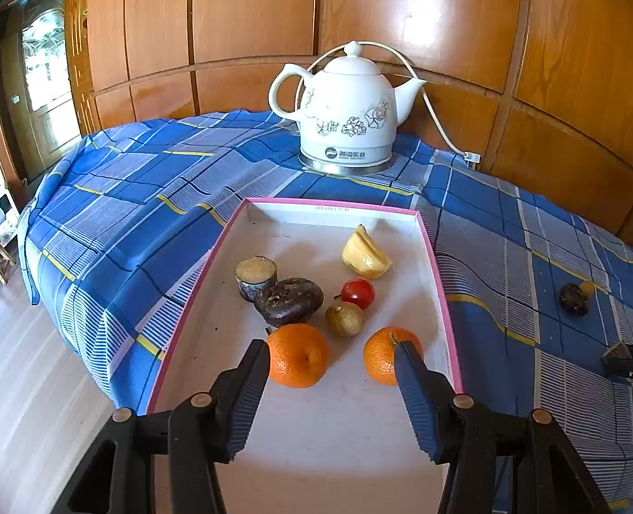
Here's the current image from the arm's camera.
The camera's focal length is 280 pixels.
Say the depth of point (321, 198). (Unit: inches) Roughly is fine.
14 in
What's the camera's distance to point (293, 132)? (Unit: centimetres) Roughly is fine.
51 cm
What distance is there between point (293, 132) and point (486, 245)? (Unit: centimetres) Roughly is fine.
40 cm
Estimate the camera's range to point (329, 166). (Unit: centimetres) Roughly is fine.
40 cm
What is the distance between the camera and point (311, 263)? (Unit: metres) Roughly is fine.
0.26 m
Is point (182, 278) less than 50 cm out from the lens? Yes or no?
Yes
